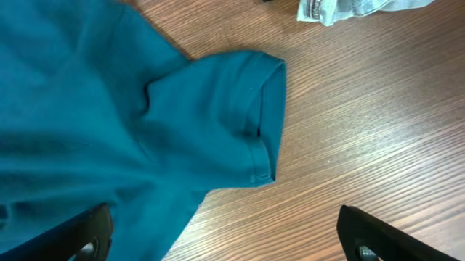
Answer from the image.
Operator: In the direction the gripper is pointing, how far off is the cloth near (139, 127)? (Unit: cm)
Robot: 16.7 centimetres
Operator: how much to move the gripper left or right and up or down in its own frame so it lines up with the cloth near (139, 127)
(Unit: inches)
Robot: left: 4.0 inches / down: 1.4 inches
